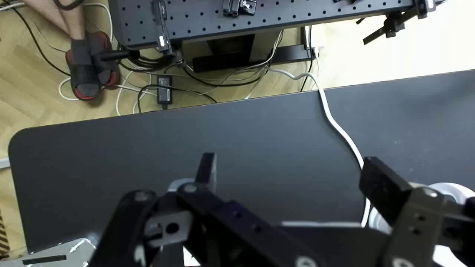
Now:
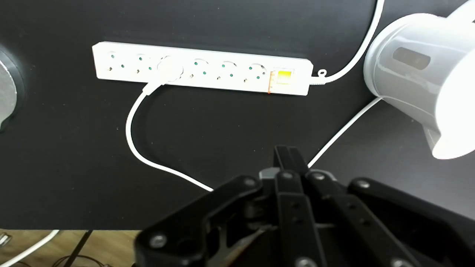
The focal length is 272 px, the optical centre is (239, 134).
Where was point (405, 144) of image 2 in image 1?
out of view
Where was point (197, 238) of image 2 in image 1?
on the gripper
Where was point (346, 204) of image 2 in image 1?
on the gripper
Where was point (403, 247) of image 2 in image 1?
on the gripper
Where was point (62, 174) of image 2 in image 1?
out of view
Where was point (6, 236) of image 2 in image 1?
out of view
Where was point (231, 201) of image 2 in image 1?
on the gripper
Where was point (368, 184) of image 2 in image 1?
on the gripper
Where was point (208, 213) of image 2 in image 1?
on the gripper
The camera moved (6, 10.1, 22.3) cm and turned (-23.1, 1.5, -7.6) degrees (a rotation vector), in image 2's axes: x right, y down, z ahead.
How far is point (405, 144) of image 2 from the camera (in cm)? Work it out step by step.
In image 1: out of view, so can't triangulate
Estimated depth ≈ 50.8 cm
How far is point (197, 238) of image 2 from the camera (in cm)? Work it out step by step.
In image 1: it moves with the camera, so can't triangulate
Estimated depth ≈ 8.8 cm
